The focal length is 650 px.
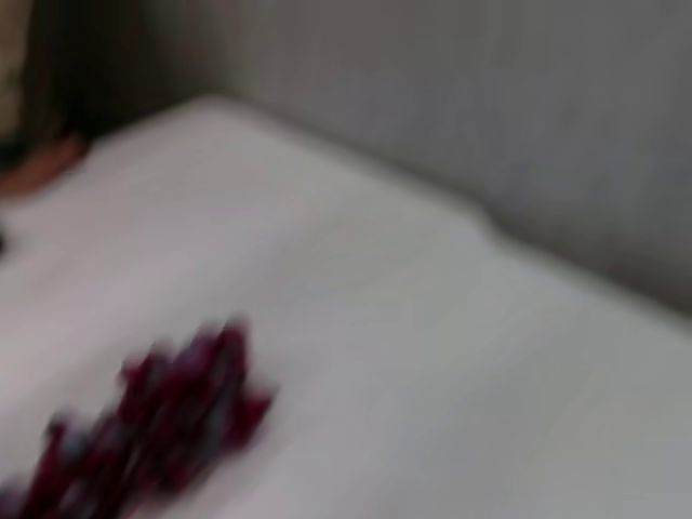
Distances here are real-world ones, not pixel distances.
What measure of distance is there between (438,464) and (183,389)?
0.482 ft

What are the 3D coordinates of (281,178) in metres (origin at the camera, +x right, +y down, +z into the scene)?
(-0.069, -0.080, 0.633)

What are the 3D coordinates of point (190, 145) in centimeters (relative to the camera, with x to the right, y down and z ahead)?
(-17.2, -12.3, 69.7)

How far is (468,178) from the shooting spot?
0.578 m

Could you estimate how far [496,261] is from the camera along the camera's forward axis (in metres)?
0.515

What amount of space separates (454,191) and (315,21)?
0.209 meters

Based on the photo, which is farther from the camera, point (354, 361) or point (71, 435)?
point (354, 361)

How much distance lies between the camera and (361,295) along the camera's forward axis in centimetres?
48.6

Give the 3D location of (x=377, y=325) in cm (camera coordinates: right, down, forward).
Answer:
(1.7, 4.6, 45.9)

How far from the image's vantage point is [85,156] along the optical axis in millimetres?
681

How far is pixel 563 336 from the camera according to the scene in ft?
1.460

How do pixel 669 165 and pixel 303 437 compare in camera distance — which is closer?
pixel 303 437

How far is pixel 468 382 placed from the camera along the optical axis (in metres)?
0.414

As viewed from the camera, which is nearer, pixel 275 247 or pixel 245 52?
pixel 275 247

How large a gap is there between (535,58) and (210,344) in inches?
12.16

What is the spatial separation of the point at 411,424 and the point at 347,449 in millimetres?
41

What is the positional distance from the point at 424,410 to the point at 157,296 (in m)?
0.222

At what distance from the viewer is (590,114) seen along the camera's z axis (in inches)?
18.67

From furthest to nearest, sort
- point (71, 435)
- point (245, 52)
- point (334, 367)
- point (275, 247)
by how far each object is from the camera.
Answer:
point (245, 52) → point (275, 247) → point (334, 367) → point (71, 435)

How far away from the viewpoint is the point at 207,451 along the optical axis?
0.362 m

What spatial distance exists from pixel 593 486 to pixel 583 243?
0.224 m

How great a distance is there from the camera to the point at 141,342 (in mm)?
455

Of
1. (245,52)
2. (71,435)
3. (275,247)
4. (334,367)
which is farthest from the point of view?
(245,52)
